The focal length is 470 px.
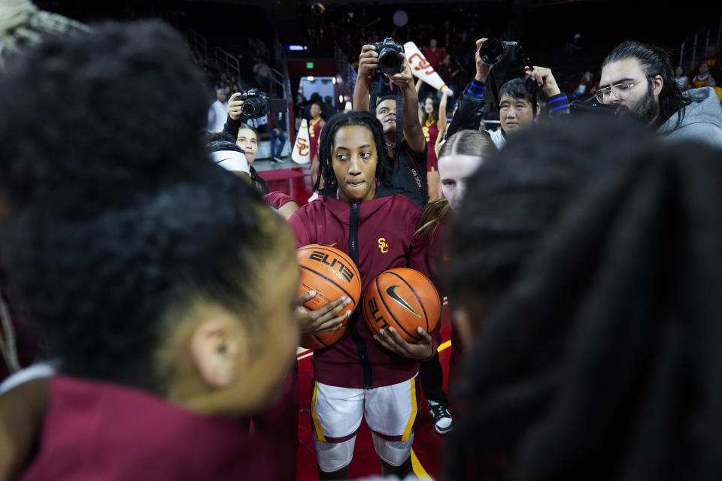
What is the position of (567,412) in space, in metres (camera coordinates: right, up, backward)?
(0.21, -0.18, -0.47)

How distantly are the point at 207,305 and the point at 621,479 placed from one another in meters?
0.54

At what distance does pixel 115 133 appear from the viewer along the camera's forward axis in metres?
0.57

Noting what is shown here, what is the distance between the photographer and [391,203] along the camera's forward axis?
214cm

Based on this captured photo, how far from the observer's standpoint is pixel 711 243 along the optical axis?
426 mm

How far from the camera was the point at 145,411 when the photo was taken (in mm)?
605

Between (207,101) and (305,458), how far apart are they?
230 centimetres

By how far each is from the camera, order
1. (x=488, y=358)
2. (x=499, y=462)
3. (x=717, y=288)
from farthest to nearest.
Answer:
(x=499, y=462), (x=488, y=358), (x=717, y=288)

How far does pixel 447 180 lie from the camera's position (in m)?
1.97

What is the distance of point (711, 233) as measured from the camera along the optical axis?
1.40 feet

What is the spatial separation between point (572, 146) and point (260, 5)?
19.3 meters

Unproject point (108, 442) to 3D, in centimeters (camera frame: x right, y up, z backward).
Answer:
(-32, -26, -59)

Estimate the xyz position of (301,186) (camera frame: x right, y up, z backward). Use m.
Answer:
(-1.13, 1.02, -8.84)

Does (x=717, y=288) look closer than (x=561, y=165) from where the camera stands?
Yes

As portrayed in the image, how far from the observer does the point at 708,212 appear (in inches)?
17.0

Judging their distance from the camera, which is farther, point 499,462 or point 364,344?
point 364,344

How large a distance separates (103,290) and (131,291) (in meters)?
0.03

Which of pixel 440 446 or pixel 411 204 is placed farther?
pixel 440 446

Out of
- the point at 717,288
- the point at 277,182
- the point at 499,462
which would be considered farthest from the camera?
the point at 277,182

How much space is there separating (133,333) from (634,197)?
617 millimetres

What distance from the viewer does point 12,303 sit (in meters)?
0.88

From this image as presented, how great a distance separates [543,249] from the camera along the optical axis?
0.49 metres

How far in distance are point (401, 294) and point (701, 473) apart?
1425 millimetres
